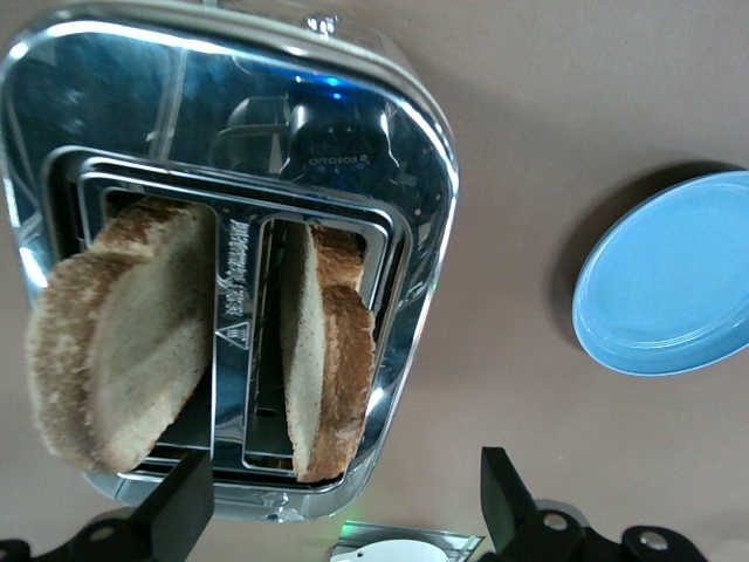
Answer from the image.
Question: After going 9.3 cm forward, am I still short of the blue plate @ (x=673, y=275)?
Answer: Yes

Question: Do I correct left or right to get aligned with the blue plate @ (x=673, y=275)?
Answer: I'm going with right.

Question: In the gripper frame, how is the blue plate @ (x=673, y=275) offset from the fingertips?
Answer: Go 26.3 cm to the right, 5.1 cm up and 22.7 cm forward.

